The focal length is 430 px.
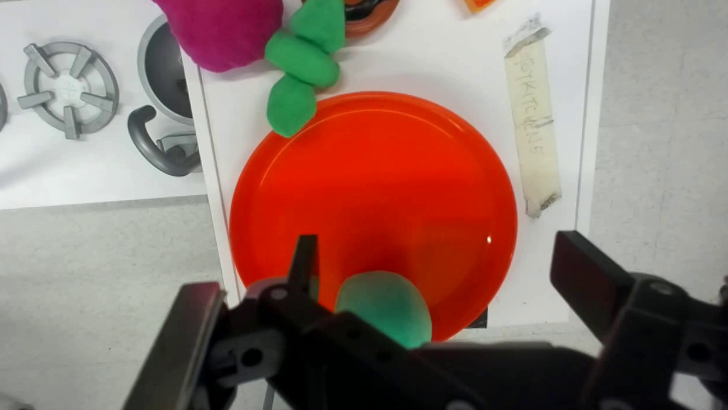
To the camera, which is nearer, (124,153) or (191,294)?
(191,294)

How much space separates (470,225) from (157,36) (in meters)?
0.56

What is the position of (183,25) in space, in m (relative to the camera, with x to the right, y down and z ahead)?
(-0.093, -0.093, 0.221)

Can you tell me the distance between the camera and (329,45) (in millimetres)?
242

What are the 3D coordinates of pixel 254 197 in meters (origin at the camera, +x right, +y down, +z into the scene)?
(-0.073, -0.005, 0.285)

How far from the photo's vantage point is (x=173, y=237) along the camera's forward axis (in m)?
1.23

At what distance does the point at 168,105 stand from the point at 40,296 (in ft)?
3.31

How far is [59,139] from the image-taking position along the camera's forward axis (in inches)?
26.36

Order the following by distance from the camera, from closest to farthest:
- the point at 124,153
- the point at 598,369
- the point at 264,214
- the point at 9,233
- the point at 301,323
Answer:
the point at 598,369 < the point at 301,323 < the point at 264,214 < the point at 124,153 < the point at 9,233

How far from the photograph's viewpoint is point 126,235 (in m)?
1.22

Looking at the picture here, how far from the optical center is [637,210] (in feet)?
3.90

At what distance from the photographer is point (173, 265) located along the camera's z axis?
1.25 metres

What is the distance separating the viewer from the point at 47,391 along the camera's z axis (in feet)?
4.56

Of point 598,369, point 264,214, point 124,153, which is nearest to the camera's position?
point 598,369

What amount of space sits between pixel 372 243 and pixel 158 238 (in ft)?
3.60

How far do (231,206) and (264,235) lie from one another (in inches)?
1.34

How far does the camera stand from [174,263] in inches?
49.27

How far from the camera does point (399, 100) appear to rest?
26.0cm

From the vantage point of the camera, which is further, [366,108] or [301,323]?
[366,108]

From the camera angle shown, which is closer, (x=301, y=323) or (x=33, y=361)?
(x=301, y=323)

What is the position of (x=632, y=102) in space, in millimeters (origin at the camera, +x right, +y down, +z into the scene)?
(676, -259, 1092)

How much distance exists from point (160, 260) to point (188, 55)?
1152mm
